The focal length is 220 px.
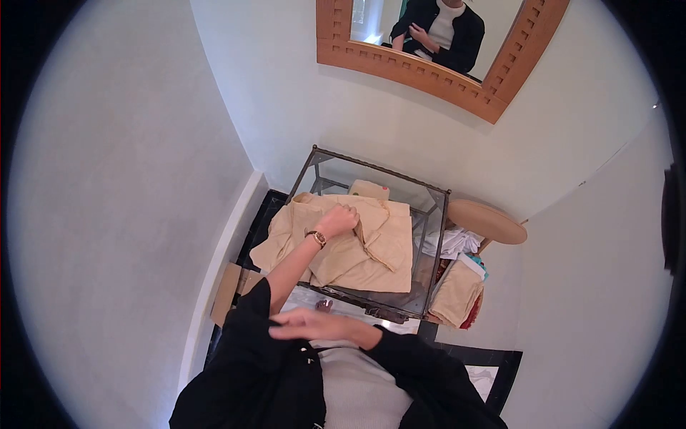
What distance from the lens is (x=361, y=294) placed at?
2.507 ft

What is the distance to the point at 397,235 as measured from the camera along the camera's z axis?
0.688 metres

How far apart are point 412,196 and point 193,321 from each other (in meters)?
1.412

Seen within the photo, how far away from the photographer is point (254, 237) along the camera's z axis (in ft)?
4.965

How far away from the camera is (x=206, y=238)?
1.006 m

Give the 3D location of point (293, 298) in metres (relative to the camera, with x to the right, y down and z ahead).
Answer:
(-0.333, 0.536, 1.390)

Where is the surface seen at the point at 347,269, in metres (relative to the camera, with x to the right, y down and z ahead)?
(0.013, 0.155, 0.659)

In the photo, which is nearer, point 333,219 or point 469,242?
point 333,219

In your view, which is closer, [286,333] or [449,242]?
[286,333]

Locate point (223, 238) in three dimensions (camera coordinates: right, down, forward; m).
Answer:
(-0.702, 0.119, 1.162)

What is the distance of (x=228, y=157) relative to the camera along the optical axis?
1005 mm

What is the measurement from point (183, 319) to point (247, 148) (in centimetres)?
108.5

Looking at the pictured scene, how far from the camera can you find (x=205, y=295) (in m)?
1.051

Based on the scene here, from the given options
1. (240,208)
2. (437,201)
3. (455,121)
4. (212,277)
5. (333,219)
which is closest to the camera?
(333,219)

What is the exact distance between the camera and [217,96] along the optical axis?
0.747 m

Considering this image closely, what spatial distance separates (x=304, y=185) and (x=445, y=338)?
1578mm

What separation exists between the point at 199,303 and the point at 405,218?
1.204 meters

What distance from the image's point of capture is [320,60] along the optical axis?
0.514 meters

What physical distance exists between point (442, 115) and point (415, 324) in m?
1.362

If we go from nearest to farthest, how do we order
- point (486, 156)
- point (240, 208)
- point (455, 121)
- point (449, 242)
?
point (455, 121) → point (486, 156) → point (449, 242) → point (240, 208)

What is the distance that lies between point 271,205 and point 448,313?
55.97 inches

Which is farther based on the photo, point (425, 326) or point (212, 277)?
point (425, 326)

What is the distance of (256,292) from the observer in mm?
344
